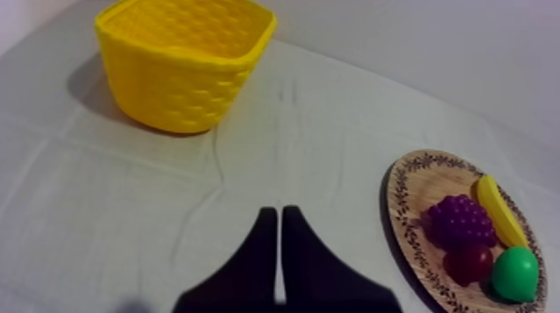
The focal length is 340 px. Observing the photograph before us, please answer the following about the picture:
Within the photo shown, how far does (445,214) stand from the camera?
383 mm

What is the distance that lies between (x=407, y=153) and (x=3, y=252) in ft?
1.825

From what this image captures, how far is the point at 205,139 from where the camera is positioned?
407 mm

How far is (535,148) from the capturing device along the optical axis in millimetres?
753

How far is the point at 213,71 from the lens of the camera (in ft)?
1.056

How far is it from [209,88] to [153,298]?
0.691ft

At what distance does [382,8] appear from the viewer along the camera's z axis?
0.603 meters

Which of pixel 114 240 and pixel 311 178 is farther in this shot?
pixel 311 178

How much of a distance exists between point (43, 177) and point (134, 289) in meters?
0.161

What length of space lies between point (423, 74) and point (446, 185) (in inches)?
12.08

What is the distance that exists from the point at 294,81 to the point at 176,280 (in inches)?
15.57

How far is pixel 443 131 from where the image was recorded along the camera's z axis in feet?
2.031

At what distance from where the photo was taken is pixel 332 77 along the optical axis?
616 mm

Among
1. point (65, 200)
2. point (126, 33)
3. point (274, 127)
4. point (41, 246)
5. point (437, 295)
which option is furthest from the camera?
point (274, 127)

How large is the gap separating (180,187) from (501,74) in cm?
74.6

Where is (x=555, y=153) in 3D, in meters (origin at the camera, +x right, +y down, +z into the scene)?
(0.845, -0.008, 0.786)

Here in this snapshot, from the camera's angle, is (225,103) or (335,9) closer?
(225,103)

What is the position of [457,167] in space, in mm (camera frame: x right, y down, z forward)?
(301, 19, 521)

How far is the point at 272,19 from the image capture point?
0.435 metres

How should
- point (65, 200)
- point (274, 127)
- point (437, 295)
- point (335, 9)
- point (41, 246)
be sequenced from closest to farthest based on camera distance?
point (41, 246)
point (65, 200)
point (437, 295)
point (274, 127)
point (335, 9)

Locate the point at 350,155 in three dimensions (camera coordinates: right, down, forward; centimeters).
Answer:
(10.0, -0.1, 47.2)

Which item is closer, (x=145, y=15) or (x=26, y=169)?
(x=26, y=169)

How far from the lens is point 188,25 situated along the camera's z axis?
49.3cm
